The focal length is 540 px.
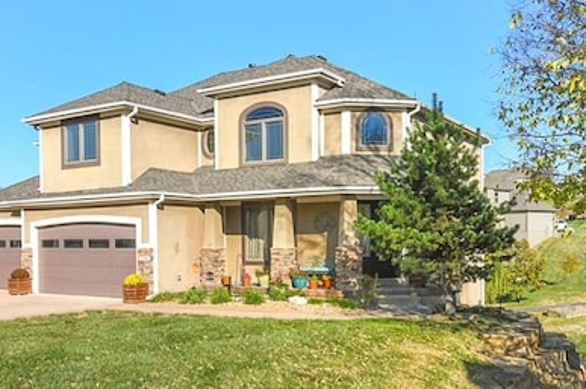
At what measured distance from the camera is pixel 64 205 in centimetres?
1795

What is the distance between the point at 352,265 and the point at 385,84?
24.4ft

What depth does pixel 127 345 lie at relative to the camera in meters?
8.34

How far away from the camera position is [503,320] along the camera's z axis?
41.6 feet

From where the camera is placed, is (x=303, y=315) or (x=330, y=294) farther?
(x=330, y=294)

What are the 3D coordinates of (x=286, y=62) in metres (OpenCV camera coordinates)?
(-0.28, -4.64, 19.72)

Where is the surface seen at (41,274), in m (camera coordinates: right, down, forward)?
(-8.95, 2.84, 18.41)

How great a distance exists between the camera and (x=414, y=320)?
12187 millimetres

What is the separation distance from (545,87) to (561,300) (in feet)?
76.3

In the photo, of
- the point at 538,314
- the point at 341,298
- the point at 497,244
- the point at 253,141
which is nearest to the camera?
the point at 497,244

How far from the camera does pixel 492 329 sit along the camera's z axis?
11.6m

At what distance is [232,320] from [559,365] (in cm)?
655

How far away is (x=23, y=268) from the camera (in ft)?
60.6

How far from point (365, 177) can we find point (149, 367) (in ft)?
34.0

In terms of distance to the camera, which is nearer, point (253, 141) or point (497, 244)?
point (497, 244)

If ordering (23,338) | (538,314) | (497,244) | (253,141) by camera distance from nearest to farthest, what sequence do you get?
(23,338), (497,244), (253,141), (538,314)

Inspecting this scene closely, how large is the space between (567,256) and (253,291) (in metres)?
28.5

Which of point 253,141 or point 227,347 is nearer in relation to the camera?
point 227,347

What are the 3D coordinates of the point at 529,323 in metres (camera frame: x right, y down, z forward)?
(5.10, 2.83, 12.39)

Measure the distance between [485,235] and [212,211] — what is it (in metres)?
9.12

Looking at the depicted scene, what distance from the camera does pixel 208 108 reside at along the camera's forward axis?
21418 millimetres

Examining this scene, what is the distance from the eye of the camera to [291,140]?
59.2 feet

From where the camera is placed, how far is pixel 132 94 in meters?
18.9
